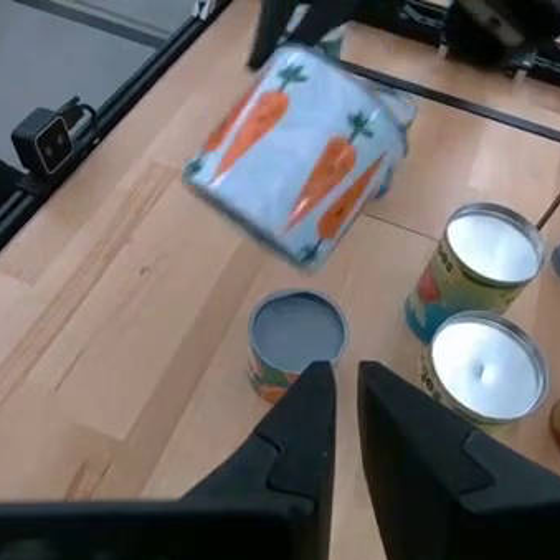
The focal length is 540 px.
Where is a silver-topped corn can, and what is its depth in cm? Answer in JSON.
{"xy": [486, 263], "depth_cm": 34.4}
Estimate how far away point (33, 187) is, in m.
0.511
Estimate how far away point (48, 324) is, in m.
0.443
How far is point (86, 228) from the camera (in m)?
0.501
